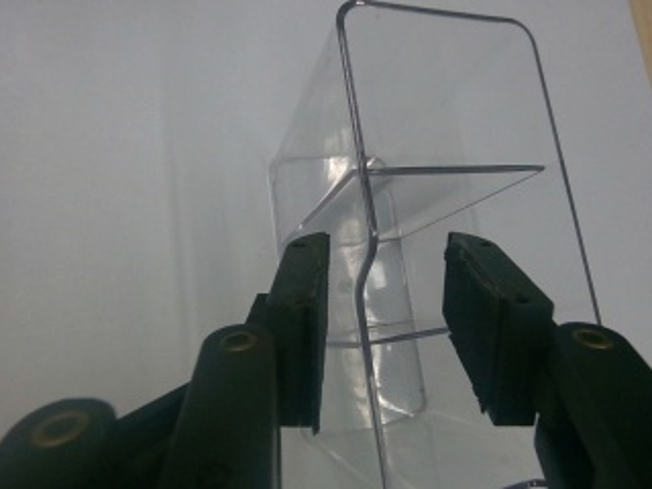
The point at (394, 404) lies at roughly 7.8 in from the camera.
In the depth comparison of the point at (233, 172) and the point at (487, 204), the closer one is the point at (487, 204).
Between the point at (524, 239) and the point at (632, 363), the more distant from the lens is the point at (524, 239).
The camera sees the point at (43, 210) at a depth of 6.9 in.
The point at (147, 202) sits 7.3 in from the camera.
